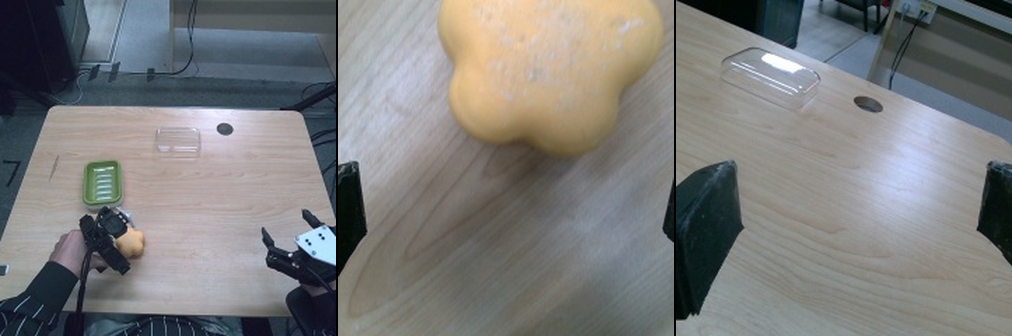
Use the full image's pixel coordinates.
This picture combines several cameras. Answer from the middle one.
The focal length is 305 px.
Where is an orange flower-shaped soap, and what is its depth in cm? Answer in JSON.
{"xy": [549, 69], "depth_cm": 8.4}
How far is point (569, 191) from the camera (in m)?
0.12
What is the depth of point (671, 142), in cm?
11.7
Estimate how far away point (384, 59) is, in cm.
11.6
